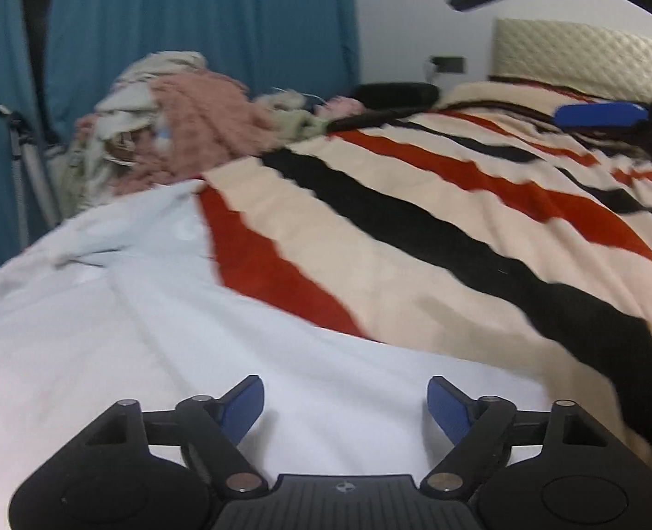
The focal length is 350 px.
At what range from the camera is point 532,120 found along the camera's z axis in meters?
0.821

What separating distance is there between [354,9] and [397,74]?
1.768ft

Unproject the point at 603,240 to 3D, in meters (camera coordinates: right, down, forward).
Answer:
(0.311, -0.037, 0.297)

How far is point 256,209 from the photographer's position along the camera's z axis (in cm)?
50.2

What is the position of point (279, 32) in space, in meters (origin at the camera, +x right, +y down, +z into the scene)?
(-0.268, -1.272, 1.556)

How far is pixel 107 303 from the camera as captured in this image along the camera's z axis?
29.8 centimetres

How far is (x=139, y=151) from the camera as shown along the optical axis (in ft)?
3.412

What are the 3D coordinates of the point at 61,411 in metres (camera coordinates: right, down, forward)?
(-0.206, 0.104, 0.187)

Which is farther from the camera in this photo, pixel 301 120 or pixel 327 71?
pixel 327 71

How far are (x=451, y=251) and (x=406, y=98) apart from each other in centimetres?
147.8

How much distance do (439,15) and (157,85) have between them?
1.293 meters

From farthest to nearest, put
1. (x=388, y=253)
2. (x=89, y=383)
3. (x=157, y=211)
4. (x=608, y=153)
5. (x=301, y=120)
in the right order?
1. (x=301, y=120)
2. (x=608, y=153)
3. (x=157, y=211)
4. (x=388, y=253)
5. (x=89, y=383)

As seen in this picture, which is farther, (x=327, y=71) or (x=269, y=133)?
(x=327, y=71)

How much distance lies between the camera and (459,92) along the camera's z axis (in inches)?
40.21

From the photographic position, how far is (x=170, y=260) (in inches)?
14.18

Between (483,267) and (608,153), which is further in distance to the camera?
(608,153)

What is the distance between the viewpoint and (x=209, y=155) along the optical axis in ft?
3.413

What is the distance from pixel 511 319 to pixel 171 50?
1.756 m

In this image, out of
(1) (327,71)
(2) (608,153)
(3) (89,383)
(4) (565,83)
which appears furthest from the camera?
(1) (327,71)

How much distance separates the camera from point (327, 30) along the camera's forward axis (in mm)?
1691

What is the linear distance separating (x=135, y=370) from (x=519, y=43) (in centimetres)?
149.3

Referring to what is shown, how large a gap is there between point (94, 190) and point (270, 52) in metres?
1.153

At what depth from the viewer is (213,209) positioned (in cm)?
49.8
